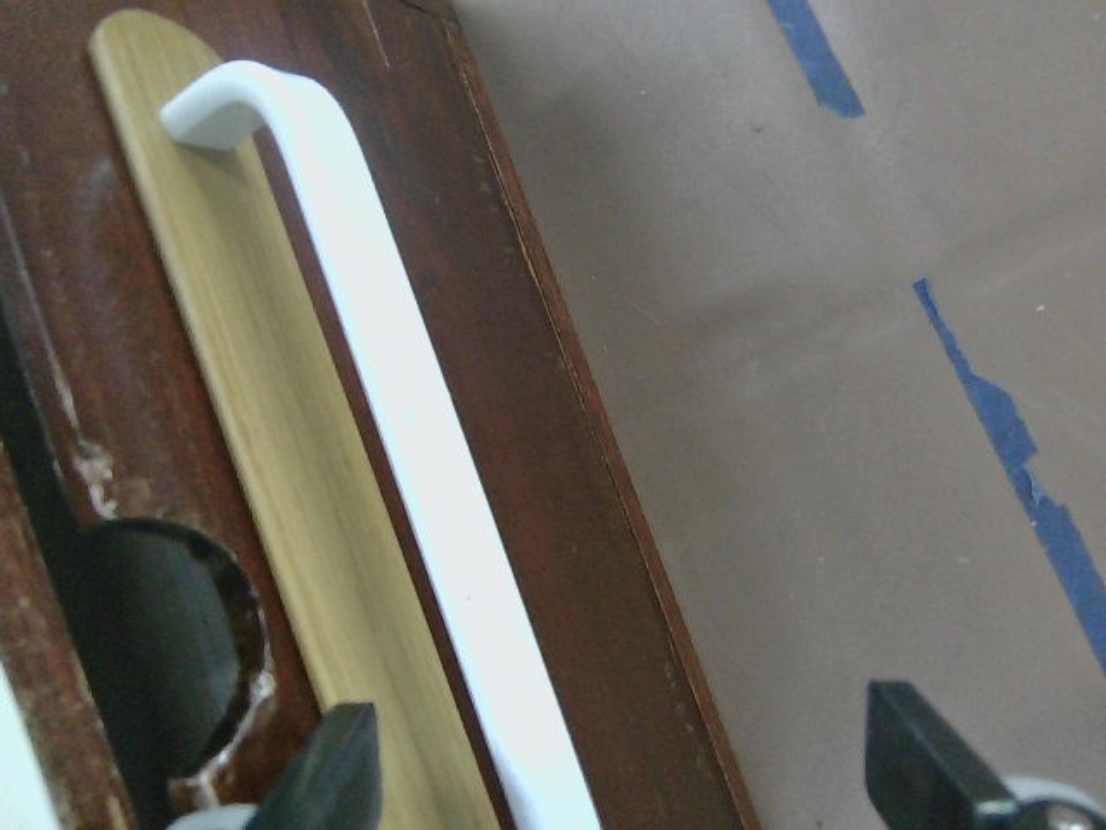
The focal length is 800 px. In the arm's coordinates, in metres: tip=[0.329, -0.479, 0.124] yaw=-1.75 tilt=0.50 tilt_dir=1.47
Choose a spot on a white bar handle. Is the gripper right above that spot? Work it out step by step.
White bar handle: pixel (239, 95)
Spot straight below the gripper: (617, 710)
Gap right in the picture ≈ -0.052 m
Gap up in the picture ≈ 0.116 m
Picture right, in the arm's axes = (cos(yaw), sin(yaw)) = (cos(-1.75), sin(-1.75)) = (-0.178, -0.984)
Picture up, in the arm's axes = (-sin(yaw), cos(yaw)) = (0.984, -0.178)
Move = gap right × picture right + gap up × picture up = -0.052 × (-0.178, -0.984) + 0.116 × (0.984, -0.178) = (0.123, 0.031) m
New position = tip + move = (0.329, -0.479) + (0.123, 0.031) = (0.452, -0.448) m
Distance to move = √(0.123² + 0.031²) = 0.127 m
Lined up (within 0.02 m)? 0.127 ≥ 0.02, so no
